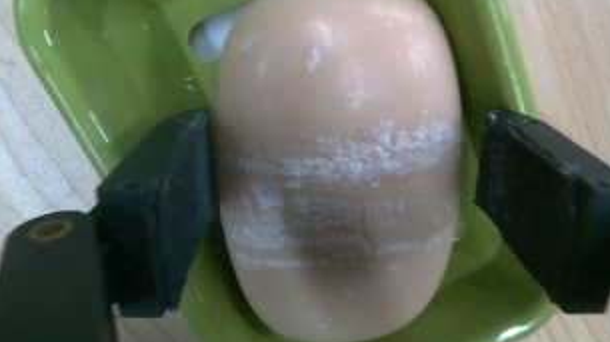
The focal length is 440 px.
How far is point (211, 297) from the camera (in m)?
0.088
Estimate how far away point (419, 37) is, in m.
0.081
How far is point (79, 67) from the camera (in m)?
0.084
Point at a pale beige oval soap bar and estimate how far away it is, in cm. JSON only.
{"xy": [341, 115], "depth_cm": 7.8}
